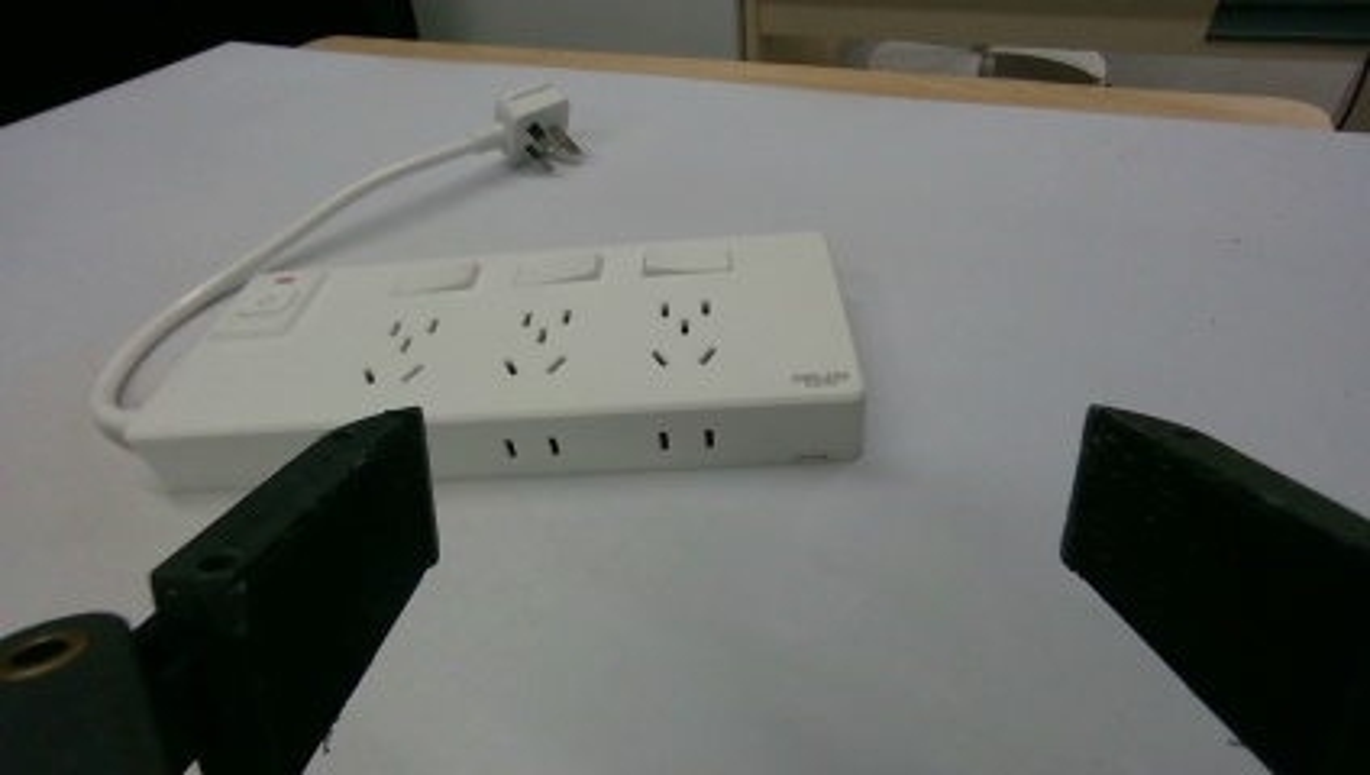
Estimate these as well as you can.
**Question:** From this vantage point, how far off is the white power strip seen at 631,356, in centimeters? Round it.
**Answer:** Somewhere near 20 centimeters.

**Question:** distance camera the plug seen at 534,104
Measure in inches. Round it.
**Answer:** I'd say 14 inches.

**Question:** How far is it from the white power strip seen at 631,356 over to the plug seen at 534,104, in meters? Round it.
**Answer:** Around 0.20 meters, point to point.

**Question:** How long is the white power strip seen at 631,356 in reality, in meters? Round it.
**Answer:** around 0.21 meters

